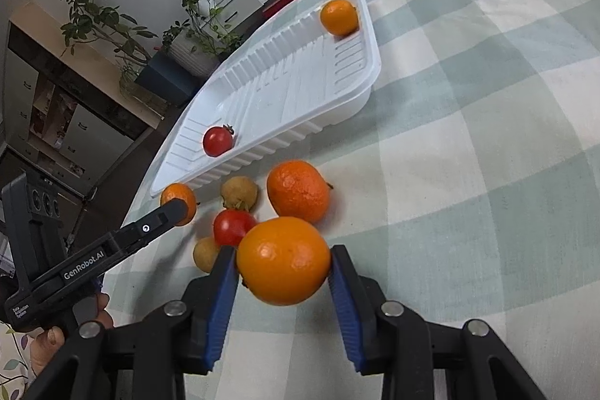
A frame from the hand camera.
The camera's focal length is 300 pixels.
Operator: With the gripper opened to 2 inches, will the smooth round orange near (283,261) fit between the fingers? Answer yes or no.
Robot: Yes
